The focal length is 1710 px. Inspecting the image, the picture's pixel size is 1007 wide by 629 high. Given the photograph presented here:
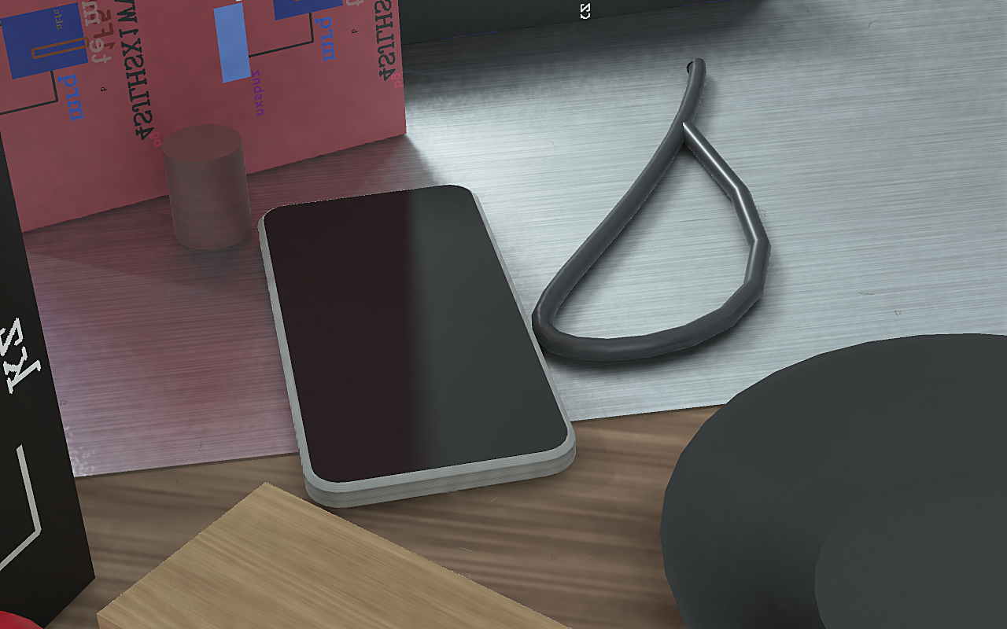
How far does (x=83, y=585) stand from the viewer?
409 millimetres

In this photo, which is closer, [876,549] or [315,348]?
[876,549]

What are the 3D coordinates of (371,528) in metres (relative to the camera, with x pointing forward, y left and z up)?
(0.428, 0.033, -0.054)

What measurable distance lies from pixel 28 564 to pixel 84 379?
0.339ft

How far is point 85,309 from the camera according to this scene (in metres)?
0.513

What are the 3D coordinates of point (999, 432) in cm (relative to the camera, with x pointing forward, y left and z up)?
(43.9, -12.7, -3.0)

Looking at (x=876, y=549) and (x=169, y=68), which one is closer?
(x=876, y=549)

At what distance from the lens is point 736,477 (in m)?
0.416

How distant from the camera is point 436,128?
60.4 centimetres

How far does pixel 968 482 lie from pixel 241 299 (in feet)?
0.716

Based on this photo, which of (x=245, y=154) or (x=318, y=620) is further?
(x=245, y=154)

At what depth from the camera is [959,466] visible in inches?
17.11

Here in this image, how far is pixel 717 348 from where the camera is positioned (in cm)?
48.7

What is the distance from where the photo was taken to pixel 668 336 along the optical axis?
48.2 centimetres

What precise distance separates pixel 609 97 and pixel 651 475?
215 millimetres

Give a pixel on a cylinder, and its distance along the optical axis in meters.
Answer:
[208, 186], 0.527 meters

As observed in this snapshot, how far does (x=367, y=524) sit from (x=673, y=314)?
0.403 feet

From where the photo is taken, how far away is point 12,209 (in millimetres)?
355
